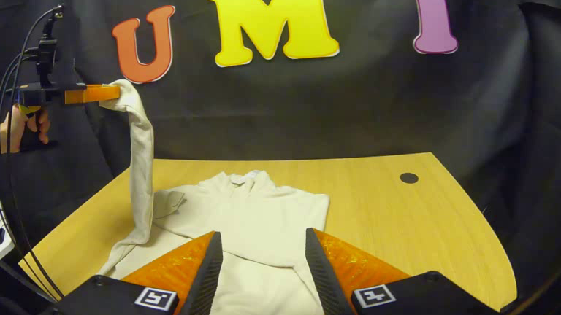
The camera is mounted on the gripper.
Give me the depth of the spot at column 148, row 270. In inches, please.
Somewhere near 3.7 in.

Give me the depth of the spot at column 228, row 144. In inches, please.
Somewhere near 31.5 in.

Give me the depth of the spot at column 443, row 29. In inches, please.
Somewhere near 17.9 in.

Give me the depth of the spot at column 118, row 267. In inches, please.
Somewhere near 13.9 in.

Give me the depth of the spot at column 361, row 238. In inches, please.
Somewhere near 17.5 in.

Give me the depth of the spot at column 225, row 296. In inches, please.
Somewhere near 12.7 in.

